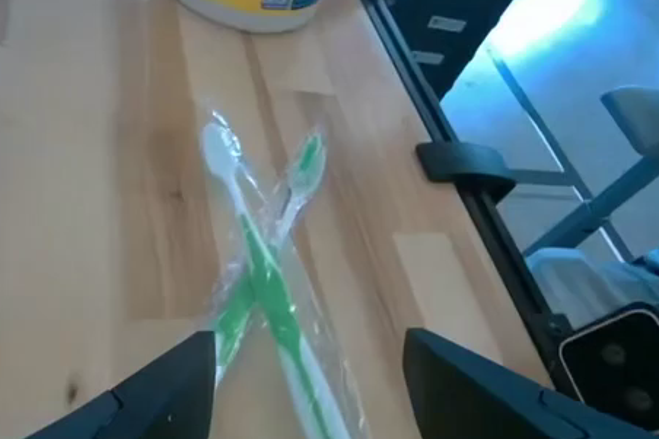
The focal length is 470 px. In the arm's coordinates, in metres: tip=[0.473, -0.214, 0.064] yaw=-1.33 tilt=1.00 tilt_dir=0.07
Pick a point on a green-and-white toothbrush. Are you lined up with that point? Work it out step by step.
Green-and-white toothbrush: at (309, 391)
Going straight down, the gripper lands at: (251, 429)
Error right in the image ≈ 0.020 m
Error up in the image ≈ 0.014 m
Image right, in the arm's axes = (cos(yaw), sin(yaw)) = (cos(-1.33), sin(-1.33)) = (0.238, -0.971)
Image up, in the arm's axes = (-sin(yaw), cos(yaw)) = (0.971, 0.238)
Move = error right * image right + error up * image up = 0.020 * (0.238, -0.971) + 0.014 * (0.971, 0.238) = (0.018, -0.016) m
Goal = tip + move = (0.473, -0.214) + (0.018, -0.016) = (0.491, -0.230) m
Length of the move = sqrt(0.018^2 + (-0.016)^2) = 0.024 m
Lined up (within 0.02 m)? 0.024 >= 0.02, so no
